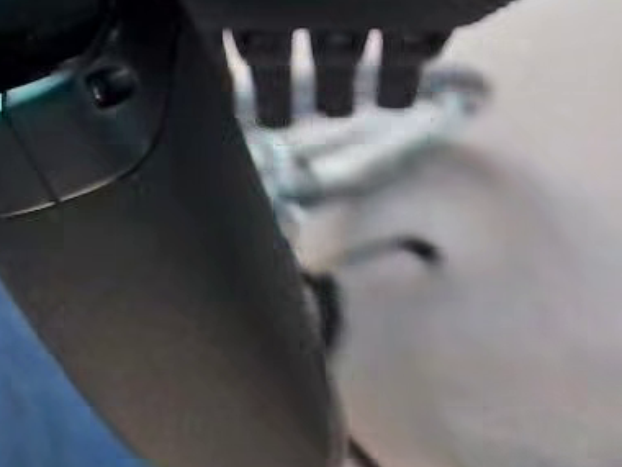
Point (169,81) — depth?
About 6.0 cm.
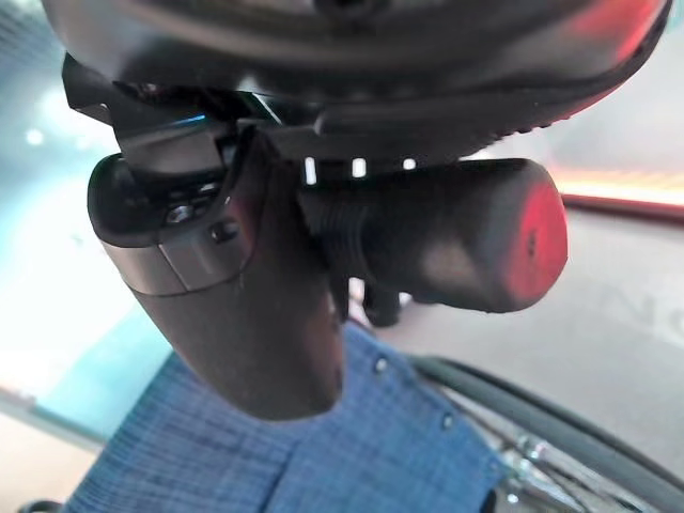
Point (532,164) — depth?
About 6.8 cm.
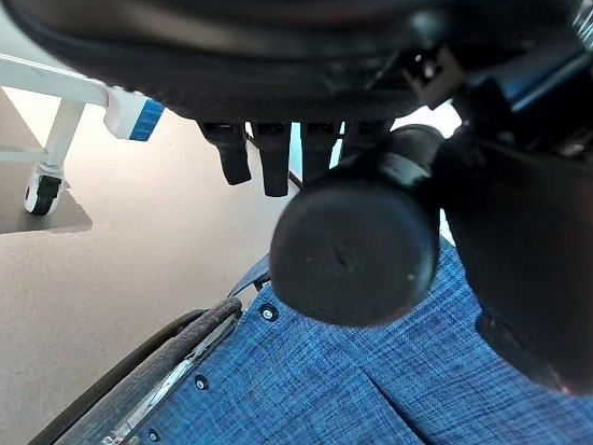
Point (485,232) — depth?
About 5.9 cm.
